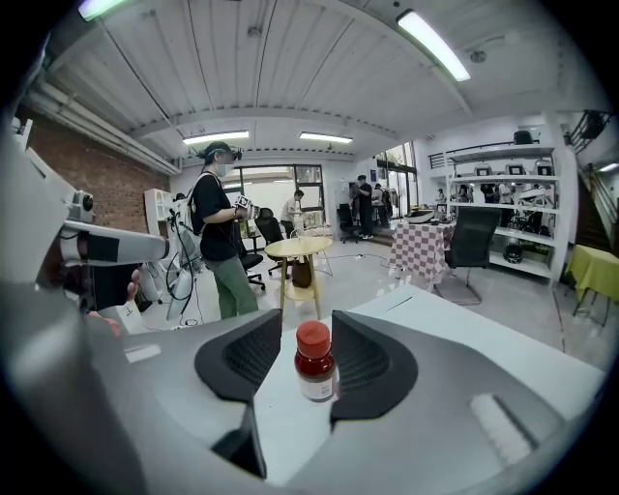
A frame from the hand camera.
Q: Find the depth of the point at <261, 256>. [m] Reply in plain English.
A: The distance between the lens and the point at <261, 256> is 1.98 m.
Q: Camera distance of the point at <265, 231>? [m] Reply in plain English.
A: The depth of the point at <265, 231> is 2.12 m.
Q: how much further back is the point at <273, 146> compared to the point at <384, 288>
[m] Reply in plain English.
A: The range offset of the point at <273, 146> beyond the point at <384, 288> is 1.98 m.
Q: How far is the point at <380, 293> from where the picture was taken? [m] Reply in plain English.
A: The point at <380, 293> appears at a camera distance of 1.62 m.
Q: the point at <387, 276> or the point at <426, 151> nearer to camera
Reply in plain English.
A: In the comparison between the point at <387, 276> and the point at <426, 151>, the closer to the camera is the point at <387, 276>.
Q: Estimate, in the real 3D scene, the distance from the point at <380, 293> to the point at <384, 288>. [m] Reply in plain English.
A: The point at <380, 293> and the point at <384, 288> are 0.14 m apart.
